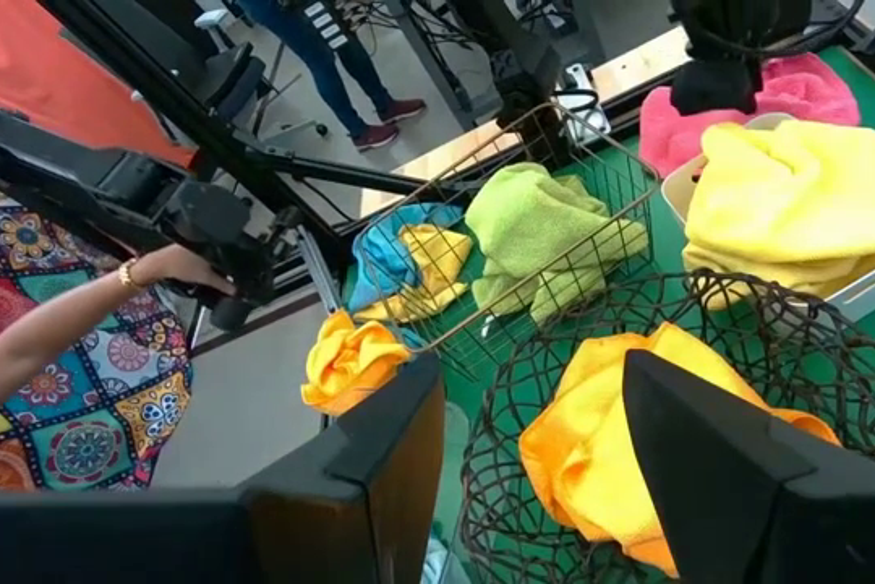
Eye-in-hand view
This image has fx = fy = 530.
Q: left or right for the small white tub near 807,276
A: right
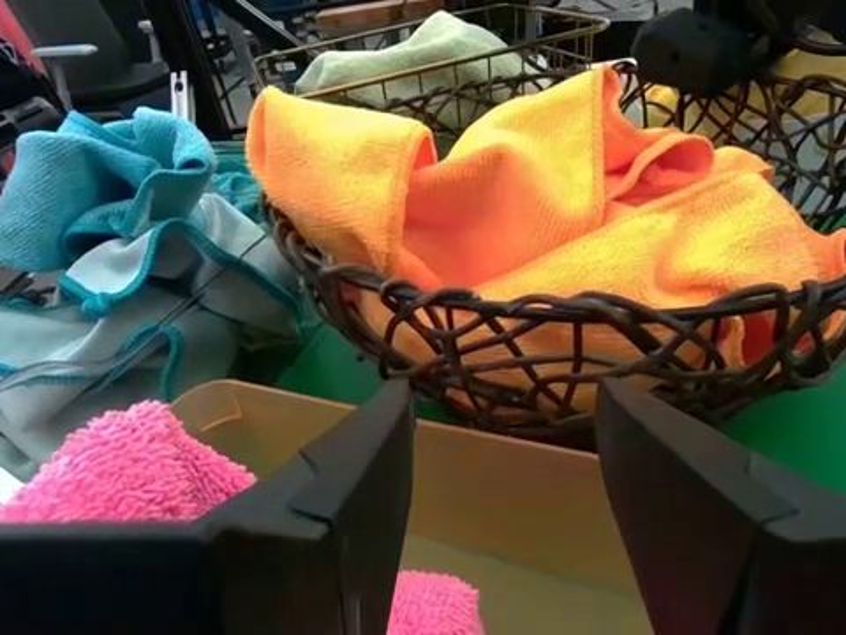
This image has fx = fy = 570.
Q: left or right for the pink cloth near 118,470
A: left
